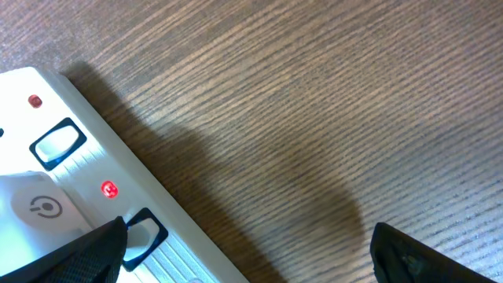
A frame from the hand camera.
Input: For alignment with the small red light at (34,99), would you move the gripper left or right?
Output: left
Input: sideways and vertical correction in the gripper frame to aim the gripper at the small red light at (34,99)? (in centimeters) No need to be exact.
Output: left by 10 cm, up by 4 cm
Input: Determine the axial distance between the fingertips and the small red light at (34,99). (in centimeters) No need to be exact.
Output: 4 cm
